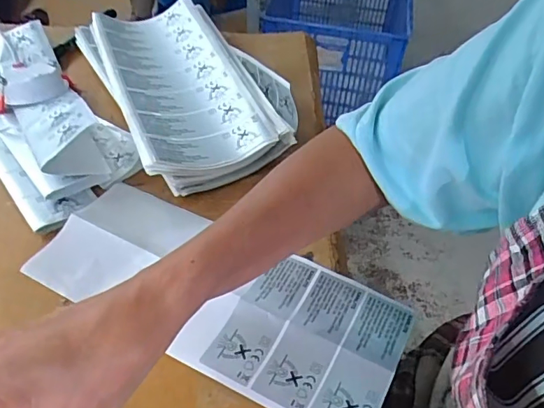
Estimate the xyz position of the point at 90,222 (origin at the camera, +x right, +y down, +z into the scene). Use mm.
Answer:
(-156, 16, 422)

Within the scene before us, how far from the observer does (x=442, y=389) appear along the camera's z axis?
0.405 meters

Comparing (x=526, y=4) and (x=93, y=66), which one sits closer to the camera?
(x=526, y=4)

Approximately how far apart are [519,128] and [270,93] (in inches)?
13.47

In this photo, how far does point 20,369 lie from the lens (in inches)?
7.81

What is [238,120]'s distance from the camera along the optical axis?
1.651 feet

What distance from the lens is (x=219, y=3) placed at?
7.989 ft

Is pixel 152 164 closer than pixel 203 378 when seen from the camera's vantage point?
No

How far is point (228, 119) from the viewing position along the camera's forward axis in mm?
511

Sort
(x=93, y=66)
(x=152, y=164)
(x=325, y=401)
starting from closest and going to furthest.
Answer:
1. (x=325, y=401)
2. (x=152, y=164)
3. (x=93, y=66)

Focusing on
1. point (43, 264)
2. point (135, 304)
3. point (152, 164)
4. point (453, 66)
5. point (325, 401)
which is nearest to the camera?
point (135, 304)

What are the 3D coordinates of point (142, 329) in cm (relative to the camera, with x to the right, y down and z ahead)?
(-5.8, 5.7, 22.0)

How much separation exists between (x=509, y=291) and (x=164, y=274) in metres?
0.169

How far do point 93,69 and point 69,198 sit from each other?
21.4 cm

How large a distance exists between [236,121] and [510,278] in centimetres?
32.6

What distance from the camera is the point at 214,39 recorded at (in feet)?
1.973

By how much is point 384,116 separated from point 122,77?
1.061 ft

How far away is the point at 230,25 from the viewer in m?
2.603

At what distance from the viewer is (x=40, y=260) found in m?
0.398

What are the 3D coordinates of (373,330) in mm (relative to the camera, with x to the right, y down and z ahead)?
(78, 97, 376)

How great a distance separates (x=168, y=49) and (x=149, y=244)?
0.299 meters

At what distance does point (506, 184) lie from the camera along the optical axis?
0.265 meters

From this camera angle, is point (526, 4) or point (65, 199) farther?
point (65, 199)
